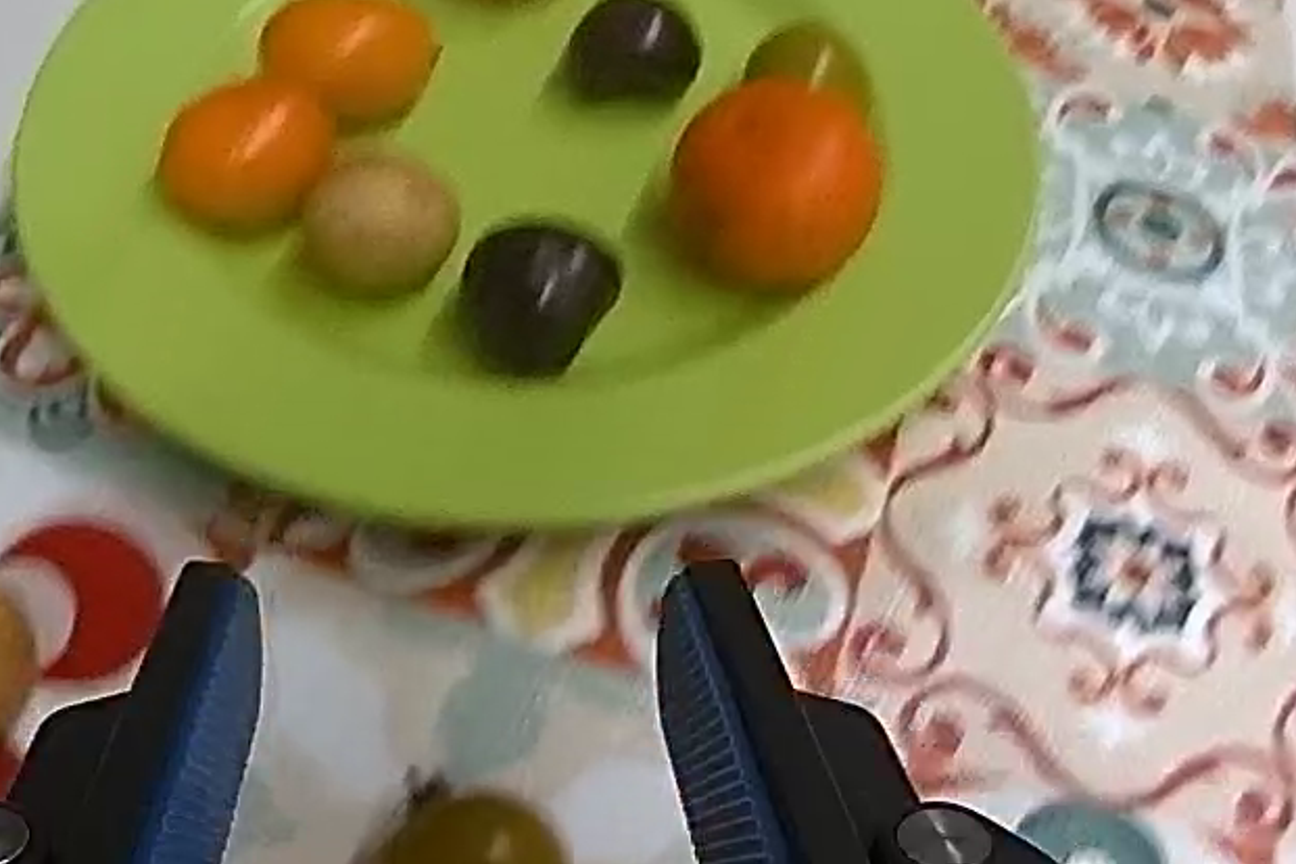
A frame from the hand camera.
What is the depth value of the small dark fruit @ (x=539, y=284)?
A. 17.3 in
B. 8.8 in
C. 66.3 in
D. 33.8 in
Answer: B.
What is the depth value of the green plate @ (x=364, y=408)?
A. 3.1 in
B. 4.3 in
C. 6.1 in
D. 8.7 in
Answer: D.
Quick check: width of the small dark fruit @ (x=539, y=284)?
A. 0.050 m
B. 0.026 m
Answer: B.
